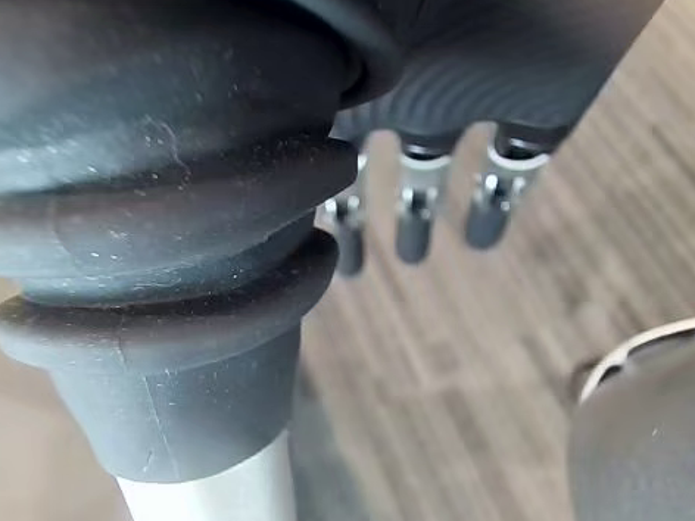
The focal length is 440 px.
Query: Could you check which is nearer to the camera, the spot at column 395, row 330 or the spot at column 47, row 64?
Result: The spot at column 47, row 64.
Query: how far away is the spot at column 623, row 169 from the camera in this shot
Measure in cm.
Result: 57.9 centimetres.
Query: Give me the range from the camera to the spot at column 417, row 99. Measure in cm.
Result: 8.1 centimetres.
Query: Say whether the spot at column 683, row 68 is located less than 30 centimetres from the camera that shot this. Yes or no?
Result: No.
Query: Distance of the spot at column 638, row 128 from the lens in cm?
Result: 58.6 centimetres.
